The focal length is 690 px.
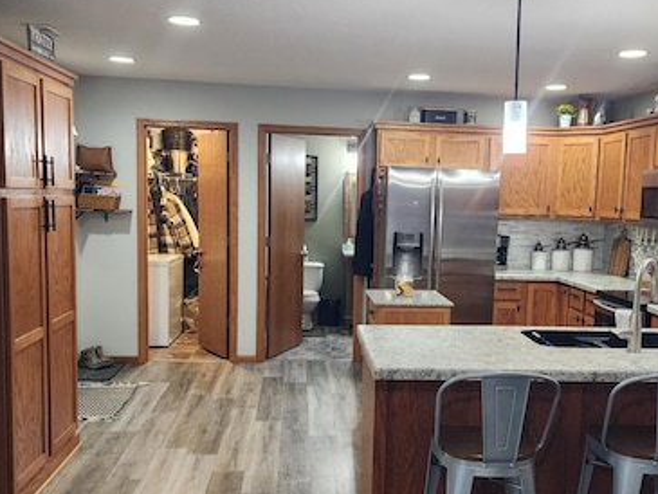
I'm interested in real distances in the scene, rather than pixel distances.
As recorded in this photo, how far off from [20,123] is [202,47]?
5.01 feet

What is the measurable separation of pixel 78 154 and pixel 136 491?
317 centimetres

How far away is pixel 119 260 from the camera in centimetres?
597

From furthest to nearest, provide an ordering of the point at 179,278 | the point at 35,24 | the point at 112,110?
the point at 179,278 > the point at 112,110 > the point at 35,24

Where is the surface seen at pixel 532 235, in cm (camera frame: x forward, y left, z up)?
(615, -186, 11)

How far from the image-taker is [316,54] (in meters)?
4.48

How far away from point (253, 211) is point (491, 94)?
2.29 metres

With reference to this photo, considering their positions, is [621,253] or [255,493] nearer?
[255,493]

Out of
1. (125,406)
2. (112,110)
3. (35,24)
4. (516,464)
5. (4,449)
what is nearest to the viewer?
(516,464)

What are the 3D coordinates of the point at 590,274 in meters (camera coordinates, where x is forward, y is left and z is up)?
(5.79, -2.27, -0.24)

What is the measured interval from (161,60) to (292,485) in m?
3.06

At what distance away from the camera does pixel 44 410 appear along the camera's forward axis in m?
3.55

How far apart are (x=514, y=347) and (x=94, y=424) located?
290cm

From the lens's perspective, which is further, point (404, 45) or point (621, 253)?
point (621, 253)

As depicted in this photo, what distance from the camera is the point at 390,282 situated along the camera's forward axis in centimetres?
555

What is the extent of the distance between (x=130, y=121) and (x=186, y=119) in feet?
1.47

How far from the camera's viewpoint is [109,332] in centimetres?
601

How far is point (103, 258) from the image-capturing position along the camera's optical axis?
598cm

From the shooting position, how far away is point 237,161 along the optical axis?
6.00 metres

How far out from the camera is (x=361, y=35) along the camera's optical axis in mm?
3884

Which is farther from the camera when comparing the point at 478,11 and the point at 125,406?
the point at 125,406

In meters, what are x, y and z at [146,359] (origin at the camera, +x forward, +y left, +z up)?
(6.09, 1.56, -0.98)

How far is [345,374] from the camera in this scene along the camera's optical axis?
5747 millimetres
